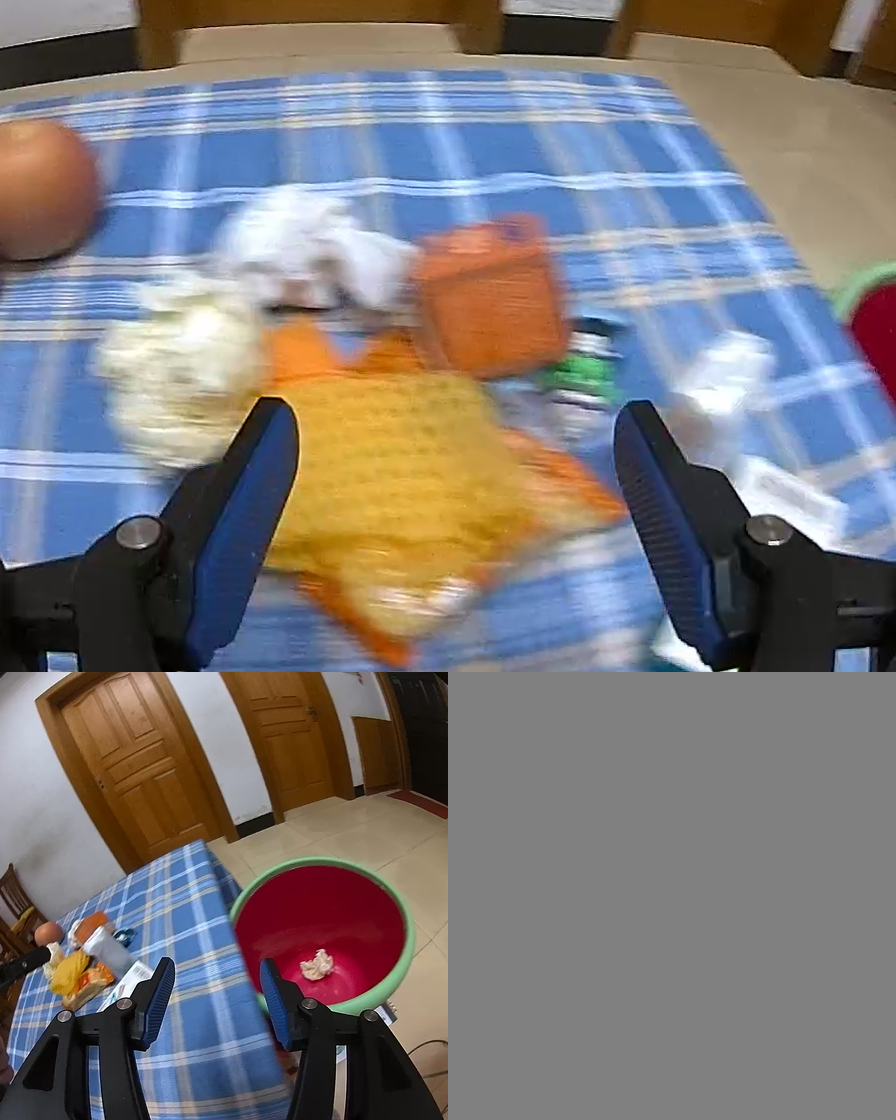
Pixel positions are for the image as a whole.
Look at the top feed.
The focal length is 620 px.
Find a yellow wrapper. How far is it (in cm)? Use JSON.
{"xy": [406, 471], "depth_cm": 17.5}
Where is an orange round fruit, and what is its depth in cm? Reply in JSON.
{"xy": [26, 187], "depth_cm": 22.4}
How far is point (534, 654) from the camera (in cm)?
16.6
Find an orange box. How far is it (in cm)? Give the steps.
Location: (494, 295)
Edge pixels: (415, 318), (562, 285)
Apparent span = sqrt((562 - 415)^2 + (318 - 285)^2) = 151 px
Physical span ≈ 5.1 cm
Depth = focal length * physical span / apparent span = 620 * 5.1 / 151 = 20.9 cm
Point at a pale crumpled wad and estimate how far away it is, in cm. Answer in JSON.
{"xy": [180, 365], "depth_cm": 16.9}
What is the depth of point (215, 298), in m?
0.18
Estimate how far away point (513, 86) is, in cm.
41.2
